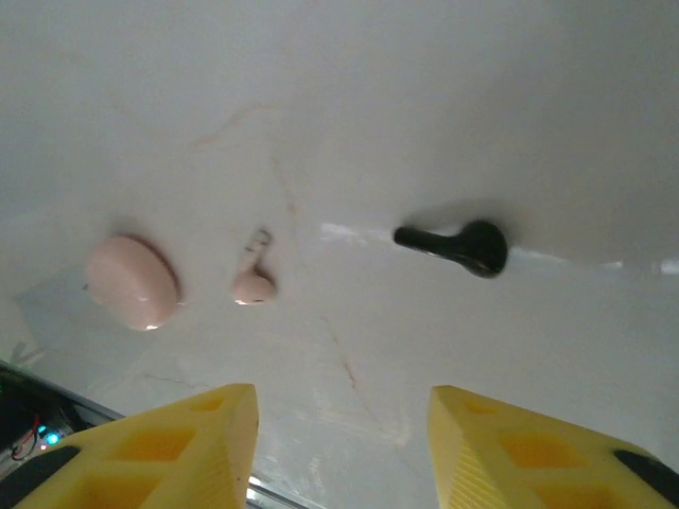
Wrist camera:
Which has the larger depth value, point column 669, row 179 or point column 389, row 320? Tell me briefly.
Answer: Point column 389, row 320, it's more distant.
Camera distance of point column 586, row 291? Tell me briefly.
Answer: 11.0 centimeters or so.
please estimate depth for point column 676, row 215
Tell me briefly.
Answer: The depth is 9.2 centimeters.
